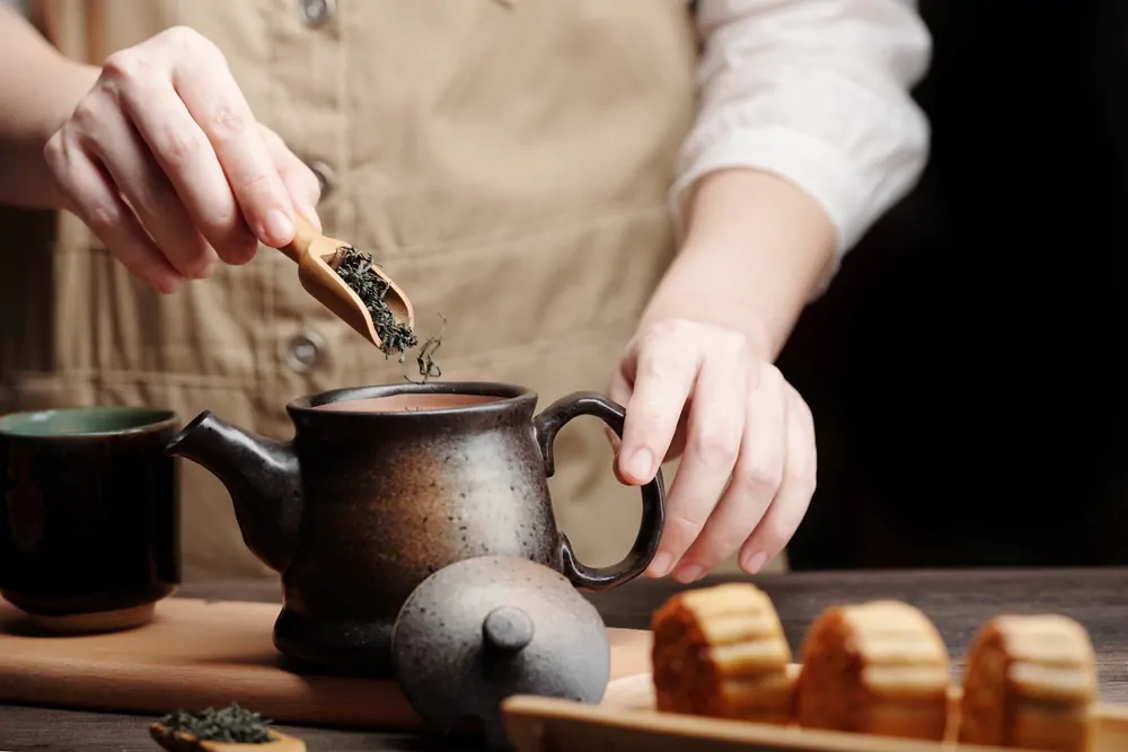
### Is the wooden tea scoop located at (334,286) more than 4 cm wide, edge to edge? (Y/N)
N

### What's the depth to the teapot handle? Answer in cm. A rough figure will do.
77

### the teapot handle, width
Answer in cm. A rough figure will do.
4

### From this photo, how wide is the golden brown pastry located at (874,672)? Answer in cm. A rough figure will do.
4

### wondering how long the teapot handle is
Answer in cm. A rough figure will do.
7

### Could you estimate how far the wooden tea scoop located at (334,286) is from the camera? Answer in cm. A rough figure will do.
78

